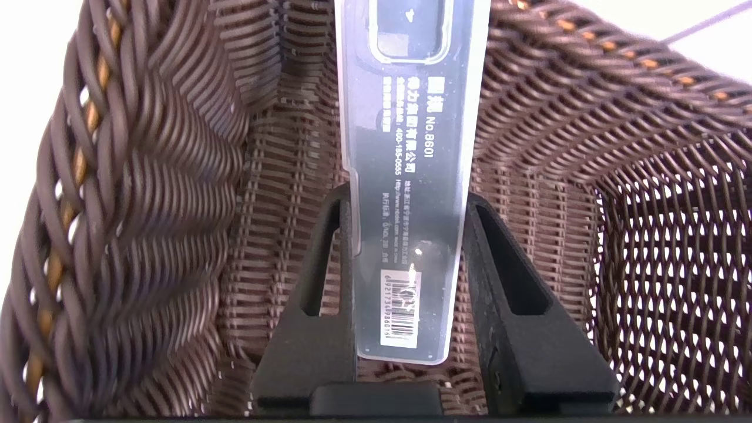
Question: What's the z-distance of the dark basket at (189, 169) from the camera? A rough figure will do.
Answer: 5 inches

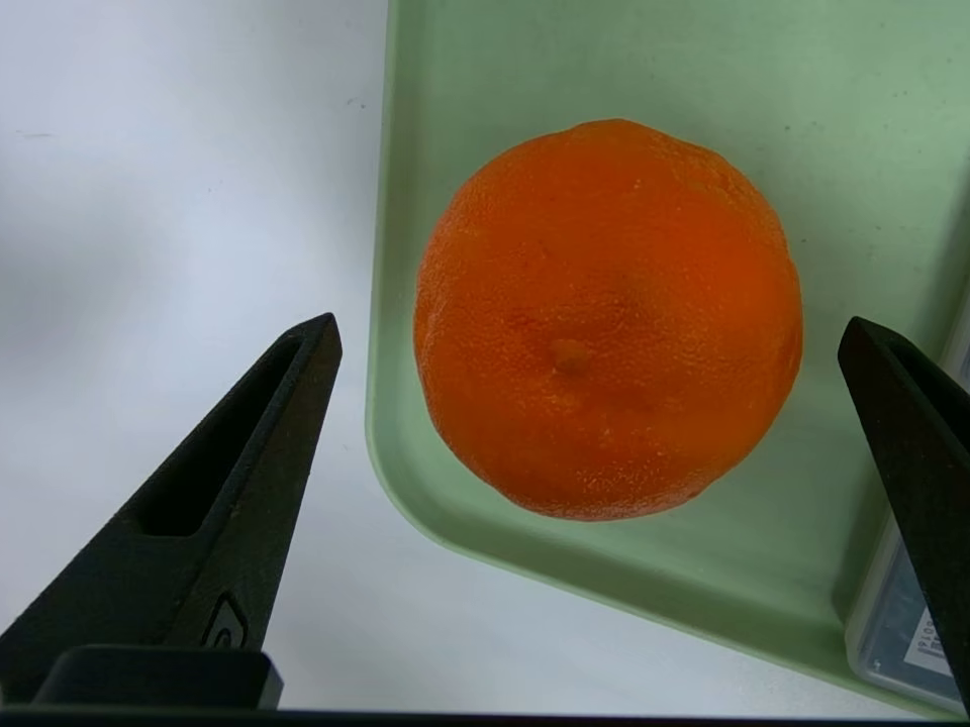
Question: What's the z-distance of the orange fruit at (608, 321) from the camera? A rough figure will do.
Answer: 4 inches

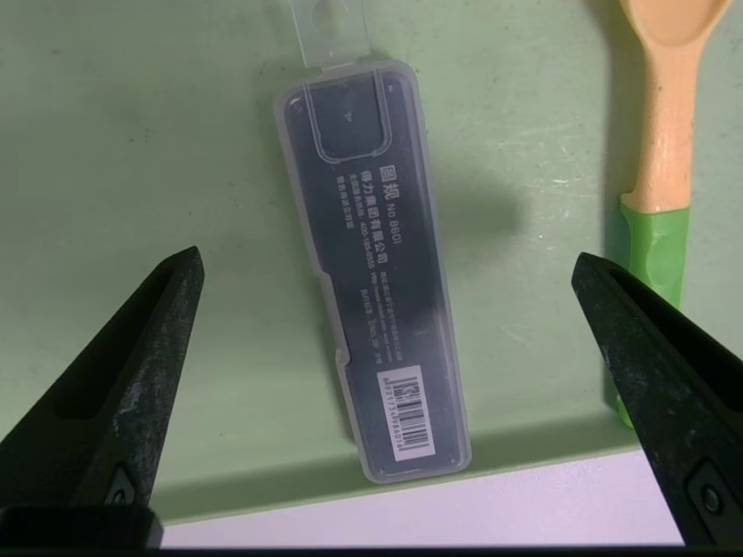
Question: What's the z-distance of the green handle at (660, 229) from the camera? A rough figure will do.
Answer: 5 inches

